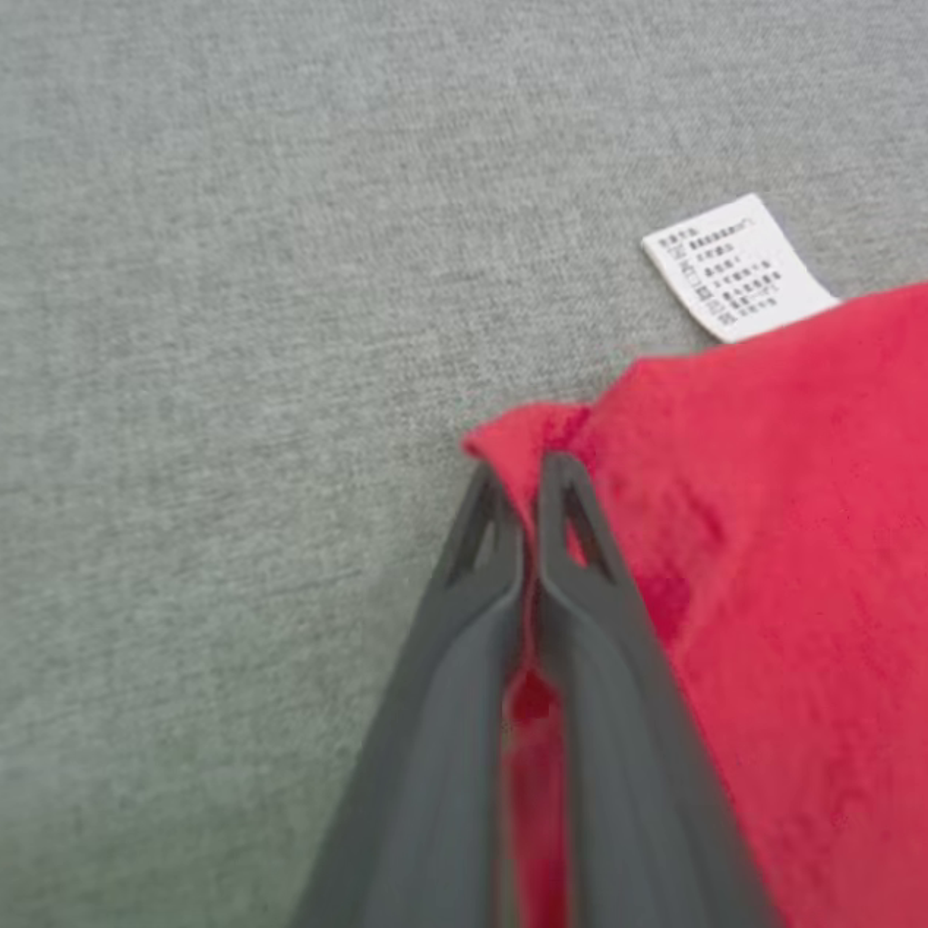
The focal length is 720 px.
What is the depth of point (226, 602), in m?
0.103
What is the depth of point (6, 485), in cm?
10.4
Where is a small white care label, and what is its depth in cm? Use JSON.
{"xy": [735, 267], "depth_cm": 13.1}
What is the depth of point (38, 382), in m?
0.109
